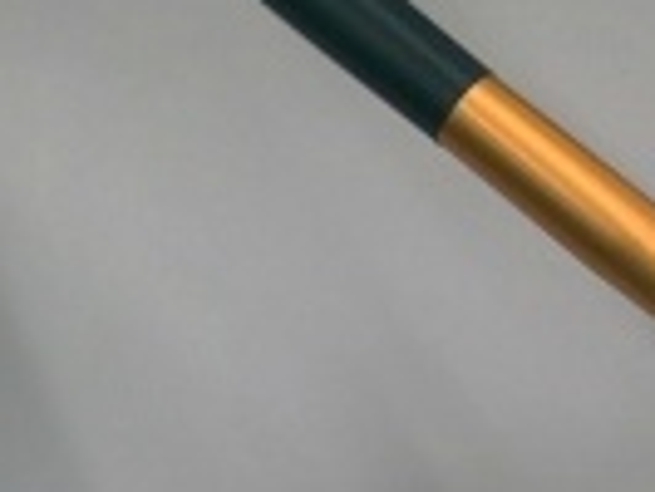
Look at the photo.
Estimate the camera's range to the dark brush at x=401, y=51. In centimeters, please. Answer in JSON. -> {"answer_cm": 8.7}
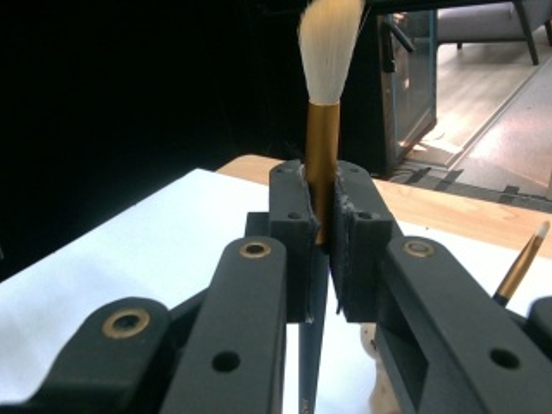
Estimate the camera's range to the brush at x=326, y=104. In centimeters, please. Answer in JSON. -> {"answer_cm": 9.4}
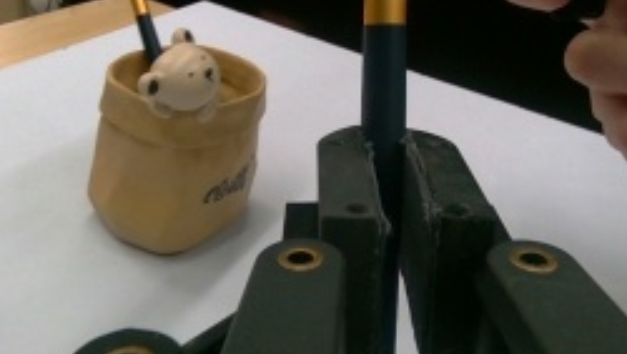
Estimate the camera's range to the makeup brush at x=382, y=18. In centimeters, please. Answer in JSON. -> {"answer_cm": 9.9}
